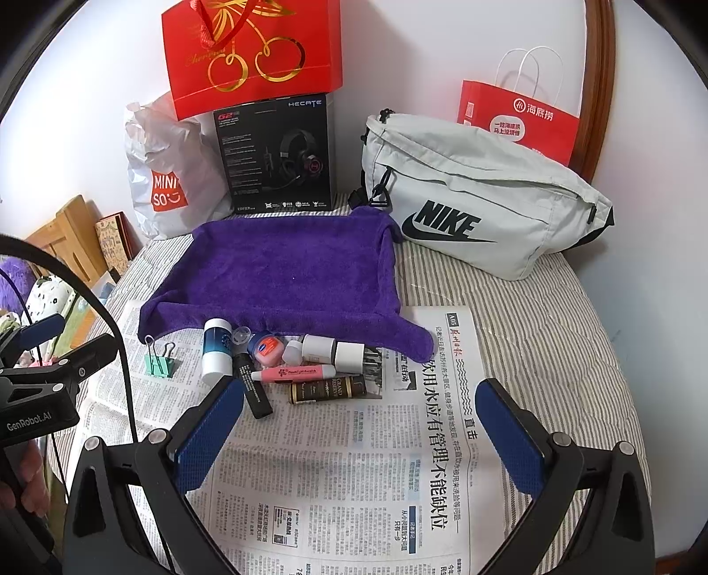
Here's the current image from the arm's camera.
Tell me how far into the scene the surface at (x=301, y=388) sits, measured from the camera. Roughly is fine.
262 mm
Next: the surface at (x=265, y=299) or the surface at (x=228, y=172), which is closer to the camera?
the surface at (x=265, y=299)
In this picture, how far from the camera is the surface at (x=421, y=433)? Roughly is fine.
233 mm
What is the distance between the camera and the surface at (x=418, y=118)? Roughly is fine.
347 mm
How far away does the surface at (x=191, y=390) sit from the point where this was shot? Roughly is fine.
262 mm
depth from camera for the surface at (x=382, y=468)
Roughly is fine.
207 mm
